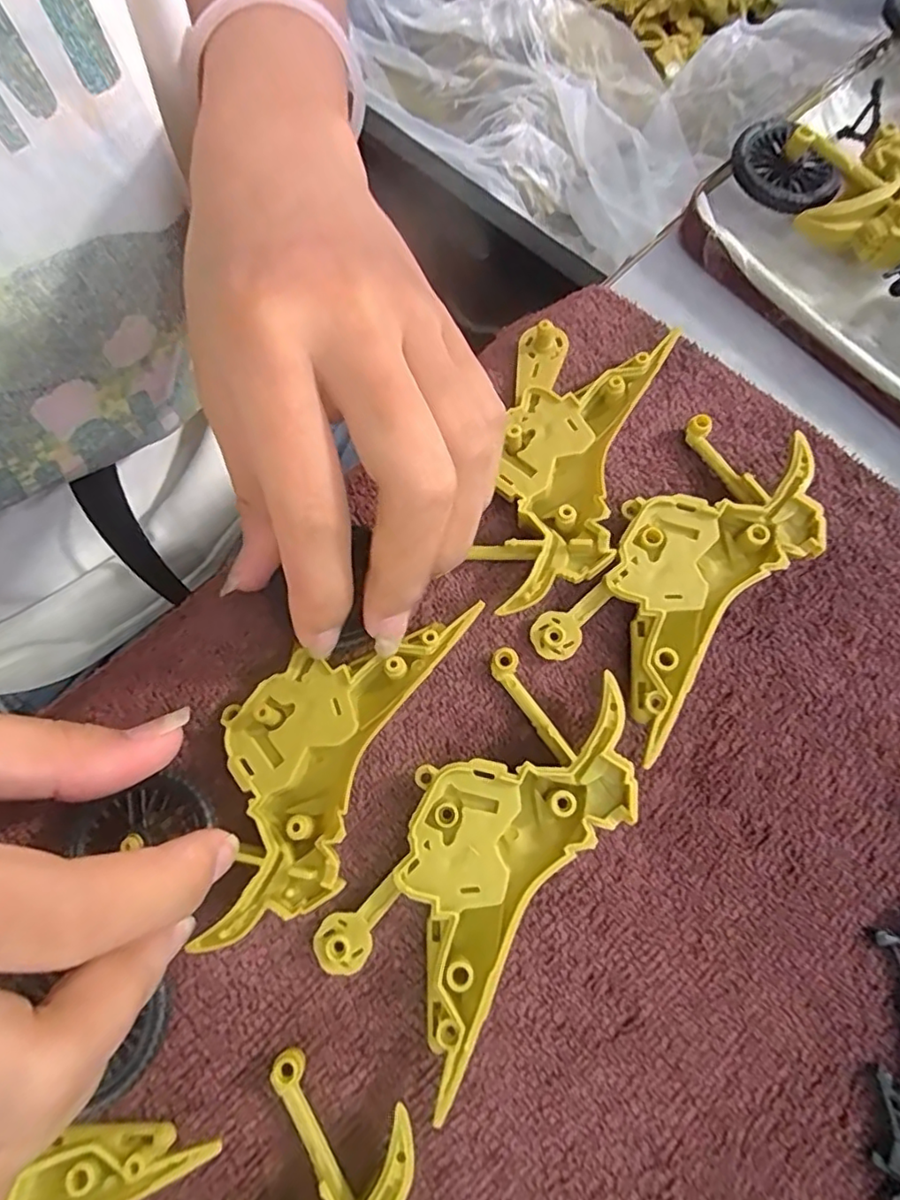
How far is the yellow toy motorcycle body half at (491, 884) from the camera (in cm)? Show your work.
Endpoints: (610, 673), (434, 1125)
Real size: about 12.7 cm
Apparent size = sqrt((610 - 434)^2 + (1125 - 673)^2) = 485 px
Focal length: about 610 px
Distance = focal length * real size / apparent size = 610 * 12.7 / 485 = 16.0 cm
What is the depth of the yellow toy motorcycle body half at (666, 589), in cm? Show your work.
Endpoints: (800, 432), (645, 768)
Real size: about 11.0 cm
Apparent size = sqrt((800 - 645)^2 + (768 - 432)^2) = 370 px
Distance = focal length * real size / apparent size = 610 * 11.0 / 370 = 18.1 cm
